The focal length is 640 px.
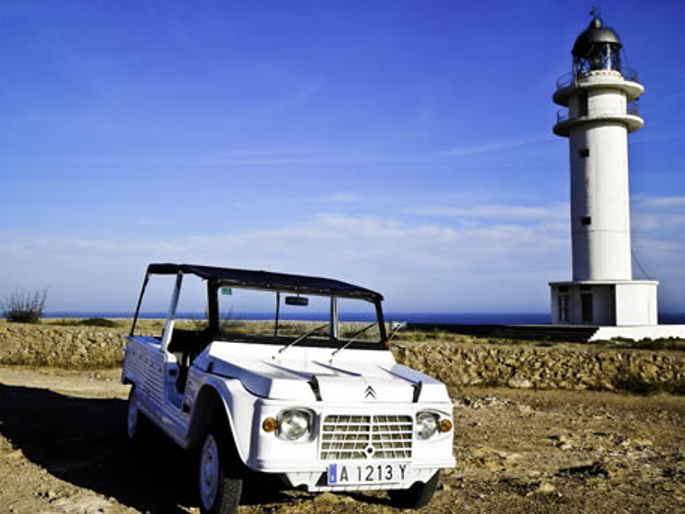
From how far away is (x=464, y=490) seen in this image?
6383 mm

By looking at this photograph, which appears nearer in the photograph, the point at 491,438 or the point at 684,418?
the point at 491,438

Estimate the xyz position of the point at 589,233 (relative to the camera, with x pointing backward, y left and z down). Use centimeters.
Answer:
(-3196, -1229, -115)

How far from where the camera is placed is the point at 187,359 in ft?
22.5

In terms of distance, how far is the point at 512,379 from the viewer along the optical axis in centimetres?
1795

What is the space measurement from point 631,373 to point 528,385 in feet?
9.36

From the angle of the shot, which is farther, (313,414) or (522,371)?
(522,371)

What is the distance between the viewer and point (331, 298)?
689 centimetres

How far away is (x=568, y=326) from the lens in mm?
29977

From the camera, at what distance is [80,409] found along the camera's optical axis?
10731 mm

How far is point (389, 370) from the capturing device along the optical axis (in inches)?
244

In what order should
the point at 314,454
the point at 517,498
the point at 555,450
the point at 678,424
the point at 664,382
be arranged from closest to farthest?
the point at 314,454 → the point at 517,498 → the point at 555,450 → the point at 678,424 → the point at 664,382

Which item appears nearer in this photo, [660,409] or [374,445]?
[374,445]

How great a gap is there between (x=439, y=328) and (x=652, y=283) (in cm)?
1099

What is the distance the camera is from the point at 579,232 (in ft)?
106

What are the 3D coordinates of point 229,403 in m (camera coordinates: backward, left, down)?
(-4.89, 0.87, 1.12)

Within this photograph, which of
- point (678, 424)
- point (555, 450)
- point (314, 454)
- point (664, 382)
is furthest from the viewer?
point (664, 382)

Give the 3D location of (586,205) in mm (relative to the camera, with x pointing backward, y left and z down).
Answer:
(-32276, -12262, -2597)

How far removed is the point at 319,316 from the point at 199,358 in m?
1.40

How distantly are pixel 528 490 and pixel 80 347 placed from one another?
1720 cm

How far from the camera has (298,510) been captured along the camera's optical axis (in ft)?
18.2

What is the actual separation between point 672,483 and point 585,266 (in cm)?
2666

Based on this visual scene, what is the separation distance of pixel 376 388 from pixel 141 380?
3706 mm
